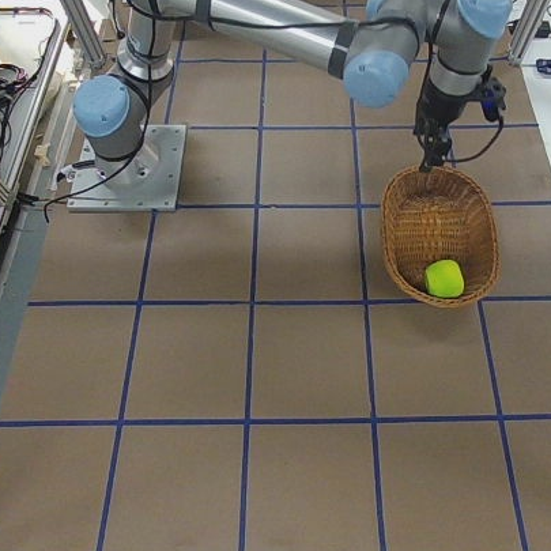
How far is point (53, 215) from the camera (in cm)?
118.4
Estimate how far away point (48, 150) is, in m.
2.288
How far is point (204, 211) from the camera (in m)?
1.178
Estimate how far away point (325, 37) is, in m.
0.652
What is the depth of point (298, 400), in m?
0.966
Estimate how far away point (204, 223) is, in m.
1.161
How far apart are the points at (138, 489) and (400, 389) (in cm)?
51.1
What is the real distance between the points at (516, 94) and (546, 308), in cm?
60.9
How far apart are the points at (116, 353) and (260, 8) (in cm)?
72.0
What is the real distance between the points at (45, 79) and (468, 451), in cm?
231.9
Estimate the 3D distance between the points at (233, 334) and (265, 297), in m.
0.103
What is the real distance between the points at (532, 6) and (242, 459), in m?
1.237
